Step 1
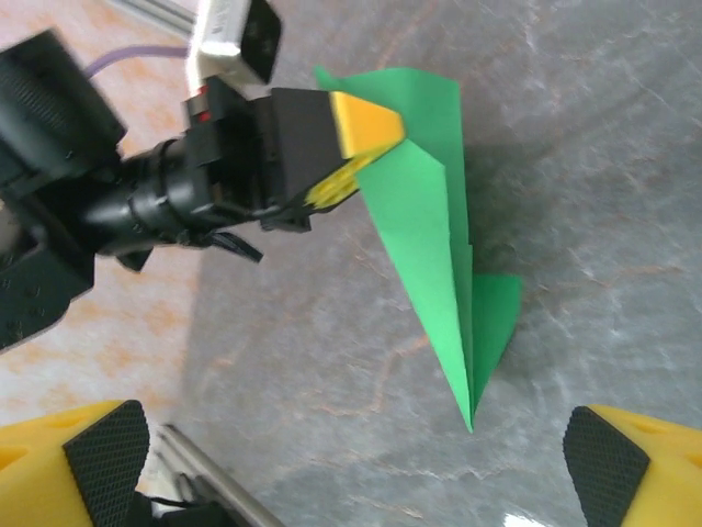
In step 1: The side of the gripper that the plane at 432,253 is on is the right.
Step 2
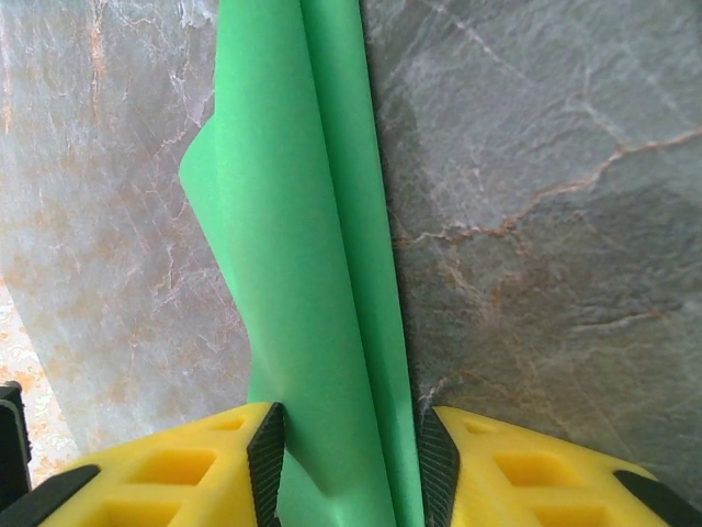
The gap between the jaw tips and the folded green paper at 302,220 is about 4.6 centimeters.
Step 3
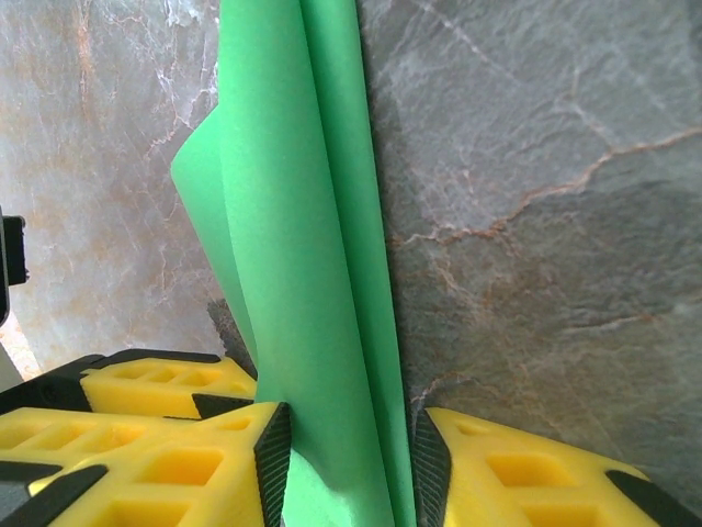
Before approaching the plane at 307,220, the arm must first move 0.9 centimeters left and 4.5 centimeters up.
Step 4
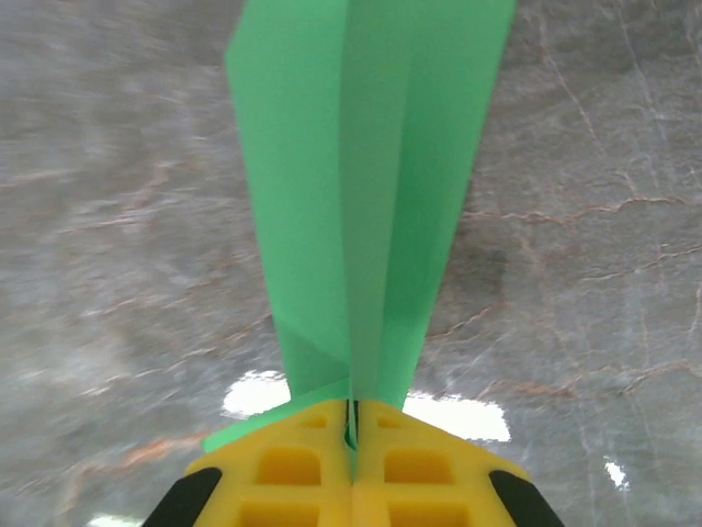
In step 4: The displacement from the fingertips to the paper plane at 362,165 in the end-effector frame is 0.2 centimeters right, 4.1 centimeters up and 6.4 centimeters forward.
